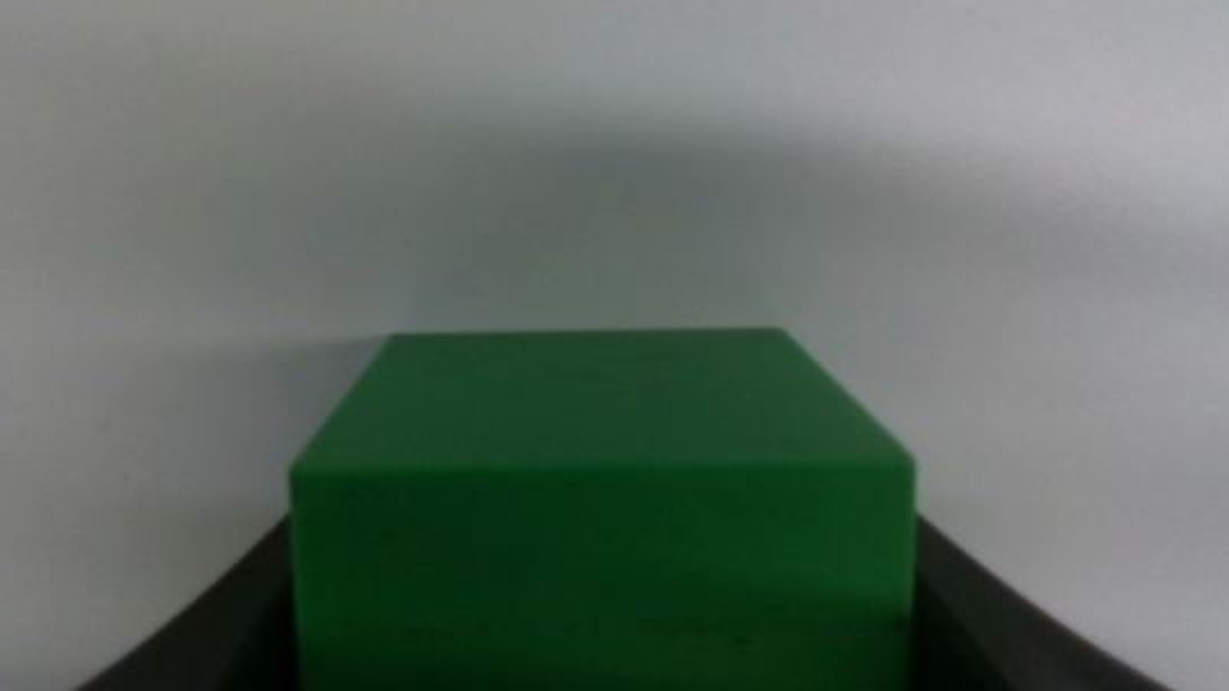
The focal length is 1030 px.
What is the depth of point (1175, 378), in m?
0.128
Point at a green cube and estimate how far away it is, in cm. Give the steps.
Pixel: (605, 504)
Edges: (294, 510), (914, 510)
Size in pixels = 914 - 294 = 620 px
Real size ≈ 5.2 cm
Depth = focal length * real size / size in pixels = 1030 * 5.2 / 620 = 8.6 cm
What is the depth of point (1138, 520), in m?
0.131
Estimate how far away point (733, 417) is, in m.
0.095
